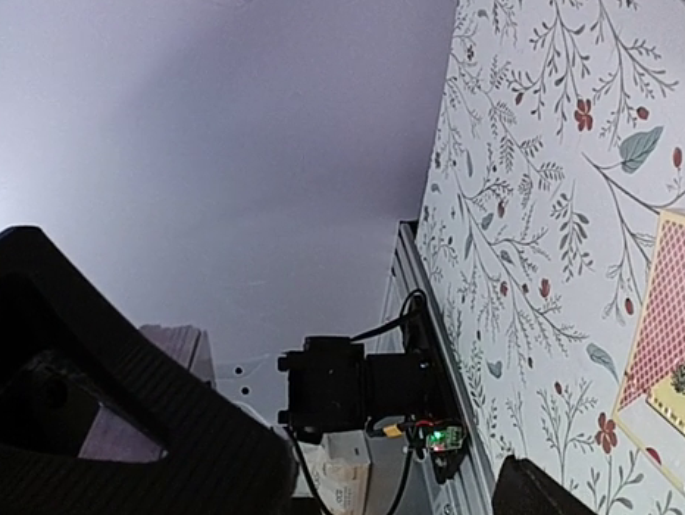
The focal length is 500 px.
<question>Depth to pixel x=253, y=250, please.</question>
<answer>64.1 cm.</answer>
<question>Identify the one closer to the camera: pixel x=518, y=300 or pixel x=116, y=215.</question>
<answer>Pixel x=518, y=300.</answer>
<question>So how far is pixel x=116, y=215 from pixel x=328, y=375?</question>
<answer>35.1 cm.</answer>
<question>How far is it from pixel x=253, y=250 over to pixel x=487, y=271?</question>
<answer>35.0 cm.</answer>
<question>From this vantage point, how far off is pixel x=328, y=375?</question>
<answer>42.6 cm.</answer>
